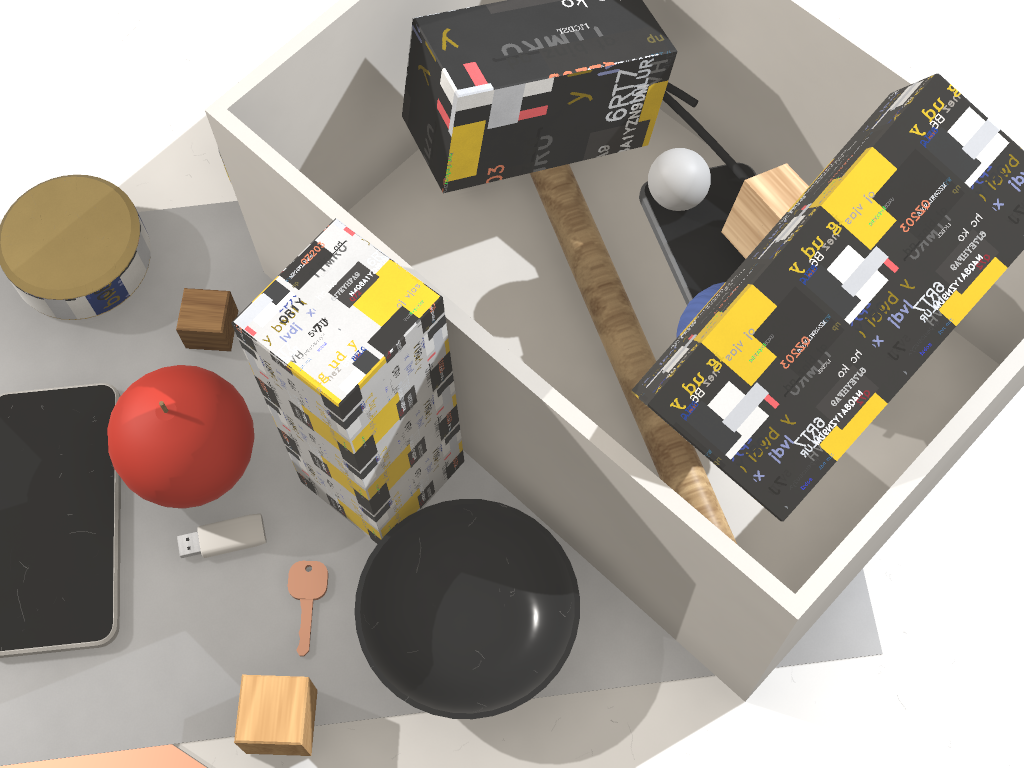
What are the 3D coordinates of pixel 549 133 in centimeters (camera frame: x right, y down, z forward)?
(2.1, -13.8, 78.9)

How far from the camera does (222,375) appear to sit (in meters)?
0.845

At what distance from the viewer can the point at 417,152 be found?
2.960ft

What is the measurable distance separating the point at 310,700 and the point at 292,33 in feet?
1.465

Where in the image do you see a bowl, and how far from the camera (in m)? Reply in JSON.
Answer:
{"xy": [467, 609], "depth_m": 0.780}

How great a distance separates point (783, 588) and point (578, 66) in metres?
0.306

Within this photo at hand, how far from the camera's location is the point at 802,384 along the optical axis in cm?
61.8

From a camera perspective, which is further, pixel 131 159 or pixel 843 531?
pixel 131 159

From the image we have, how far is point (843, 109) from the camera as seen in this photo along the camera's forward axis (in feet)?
2.533

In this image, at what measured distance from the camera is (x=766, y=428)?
0.619 metres

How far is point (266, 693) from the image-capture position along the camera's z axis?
2.405 ft

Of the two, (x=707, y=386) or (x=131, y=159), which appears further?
(x=131, y=159)

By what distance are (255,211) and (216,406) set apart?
0.110m

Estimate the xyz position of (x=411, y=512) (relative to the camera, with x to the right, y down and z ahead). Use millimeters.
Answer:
(-56, 71, 795)

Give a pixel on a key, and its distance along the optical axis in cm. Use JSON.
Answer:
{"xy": [307, 593], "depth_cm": 78.6}

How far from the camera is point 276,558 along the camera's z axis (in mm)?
798

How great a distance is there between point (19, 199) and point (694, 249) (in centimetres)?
40.3

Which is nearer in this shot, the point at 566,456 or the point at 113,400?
the point at 566,456

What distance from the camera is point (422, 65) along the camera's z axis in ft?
2.521
